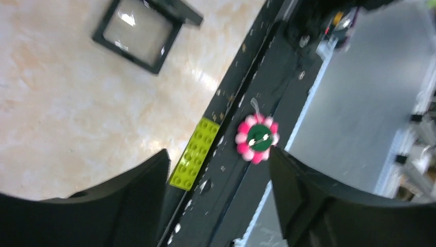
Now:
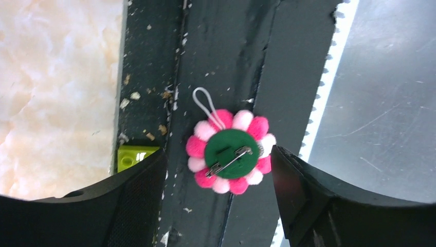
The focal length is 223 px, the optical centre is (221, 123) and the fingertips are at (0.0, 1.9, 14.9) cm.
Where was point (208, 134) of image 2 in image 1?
[252, 122]
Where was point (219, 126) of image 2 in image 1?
[258, 120]
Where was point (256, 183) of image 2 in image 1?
[266, 158]
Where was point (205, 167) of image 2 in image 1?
[245, 141]
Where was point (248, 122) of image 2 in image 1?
[271, 123]
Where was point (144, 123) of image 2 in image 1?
[215, 108]
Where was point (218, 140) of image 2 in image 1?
[256, 127]
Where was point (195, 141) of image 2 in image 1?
[245, 124]
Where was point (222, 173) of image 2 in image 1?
[253, 146]
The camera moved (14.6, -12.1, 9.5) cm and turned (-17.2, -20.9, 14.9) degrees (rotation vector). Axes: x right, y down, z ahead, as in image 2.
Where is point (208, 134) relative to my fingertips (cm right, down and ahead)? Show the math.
Same point in image 1: (252, 122)
Lens distortion: small
With the camera's turn undone = (252, 122) rotated by (17.2, 20.9, -14.9) degrees = (337, 26)
Parallax in x = 337 - 208 = 129 px
Pixels from centre = 337 - 221 = 116 px
Depth = (focal length * move right - pixels from centre * move ahead) / parallax = (223 * 14.6 - 116 * 9.5) / 129 = (3255.8 - 1102) / 129 = 2153.8 / 129 = 16.7 cm
Right of the camera = (x - centre x) * depth / focal length = (208 - 221) * 16.7 / 223 = -1.0 cm
Down from the camera = (y - centre y) * depth / focal length = (134 - 123) * 16.7 / 223 = 0.8 cm
Offset = (right, down, depth) - fingertips = (-1.0, 0.8, 16.7) - (0.0, 1.9, 14.9) = (-1.0, -1.1, 1.8) cm
Between the fingers? no
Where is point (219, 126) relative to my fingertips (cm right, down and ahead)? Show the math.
Same point in image 1: (258, 120)
Lens distortion: small
With the camera's turn undone = (258, 120) rotated by (17.2, 20.9, -14.9) degrees = (344, 21)
Parallax in x = 344 - 219 = 125 px
Pixels from centre = 344 - 221 = 123 px
Depth = (focal length * move right - pixels from centre * move ahead) / parallax = (223 * 14.6 - 123 * 9.5) / 125 = (3255.8 - 1168.5) / 125 = 2087.3 / 125 = 16.7 cm
Right of the camera = (x - centre x) * depth / focal length = (219 - 221) * 16.7 / 223 = -0.1 cm
Down from the camera = (y - centre y) * depth / focal length = (126 - 123) * 16.7 / 223 = 0.2 cm
Offset = (right, down, depth) - fingertips = (-0.1, 0.2, 16.7) - (0.0, 1.9, 14.9) = (-0.1, -1.7, 1.8) cm
Between the fingers? no
